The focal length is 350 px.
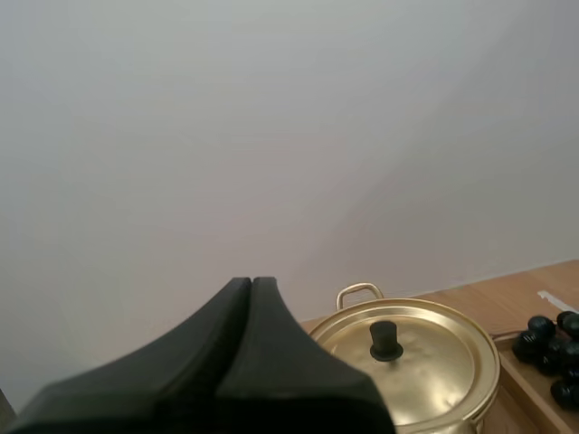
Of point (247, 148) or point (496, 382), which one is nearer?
point (496, 382)

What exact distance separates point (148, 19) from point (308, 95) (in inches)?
7.91

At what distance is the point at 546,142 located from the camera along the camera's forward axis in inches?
18.59

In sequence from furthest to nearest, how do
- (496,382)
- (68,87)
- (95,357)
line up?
(95,357) → (68,87) → (496,382)

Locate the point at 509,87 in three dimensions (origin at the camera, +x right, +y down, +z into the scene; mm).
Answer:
(276, -166, 449)

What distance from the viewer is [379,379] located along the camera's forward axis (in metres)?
0.28

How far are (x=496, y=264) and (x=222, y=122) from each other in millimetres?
437

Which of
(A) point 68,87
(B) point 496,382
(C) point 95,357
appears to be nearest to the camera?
(B) point 496,382

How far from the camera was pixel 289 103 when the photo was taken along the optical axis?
0.44 meters

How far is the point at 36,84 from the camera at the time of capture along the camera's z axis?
16.16 inches

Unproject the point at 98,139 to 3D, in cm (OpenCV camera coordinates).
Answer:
(-24.5, -9.5, 43.3)

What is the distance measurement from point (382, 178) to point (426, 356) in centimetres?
24.8

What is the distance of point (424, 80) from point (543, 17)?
158 mm

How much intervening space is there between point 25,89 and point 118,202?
6.44 inches

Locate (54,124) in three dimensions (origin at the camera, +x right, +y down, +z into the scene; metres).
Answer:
(-0.294, -0.112, 0.424)

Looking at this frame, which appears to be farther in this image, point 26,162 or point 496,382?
point 26,162

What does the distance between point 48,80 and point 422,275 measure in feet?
1.79

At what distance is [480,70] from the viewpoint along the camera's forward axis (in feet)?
1.45

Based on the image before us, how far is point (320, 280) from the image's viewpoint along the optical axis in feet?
1.67

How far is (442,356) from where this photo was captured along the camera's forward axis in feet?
0.95

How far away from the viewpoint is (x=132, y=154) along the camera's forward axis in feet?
1.45

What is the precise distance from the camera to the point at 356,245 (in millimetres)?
498

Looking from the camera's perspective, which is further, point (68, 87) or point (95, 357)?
point (95, 357)
